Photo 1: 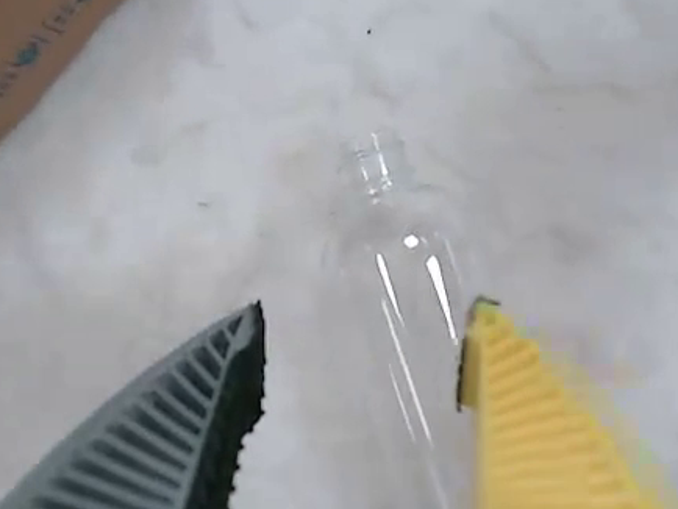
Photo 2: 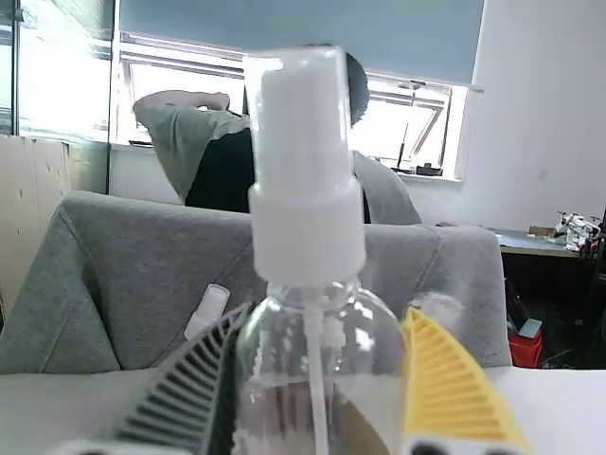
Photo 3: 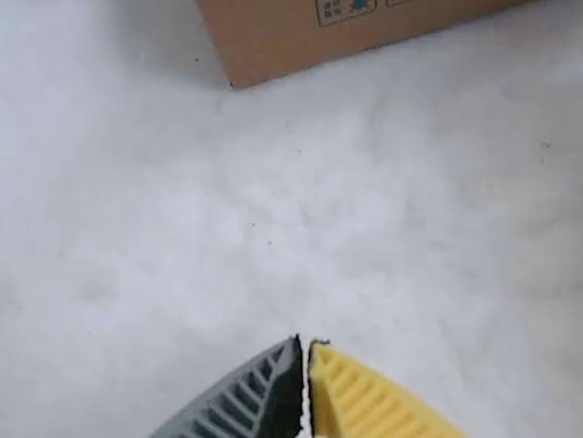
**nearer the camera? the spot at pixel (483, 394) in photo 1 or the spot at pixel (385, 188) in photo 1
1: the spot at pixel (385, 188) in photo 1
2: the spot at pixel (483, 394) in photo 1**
2

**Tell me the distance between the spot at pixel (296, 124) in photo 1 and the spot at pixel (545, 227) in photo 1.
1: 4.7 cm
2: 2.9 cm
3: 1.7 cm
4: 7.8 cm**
4

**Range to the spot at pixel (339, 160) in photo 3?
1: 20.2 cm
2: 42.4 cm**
1

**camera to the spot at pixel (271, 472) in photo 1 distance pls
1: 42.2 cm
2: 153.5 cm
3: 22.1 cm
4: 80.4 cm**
3

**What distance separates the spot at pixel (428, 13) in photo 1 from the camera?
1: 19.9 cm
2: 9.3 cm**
1

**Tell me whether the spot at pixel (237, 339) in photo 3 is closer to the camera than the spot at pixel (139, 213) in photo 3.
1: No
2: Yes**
2

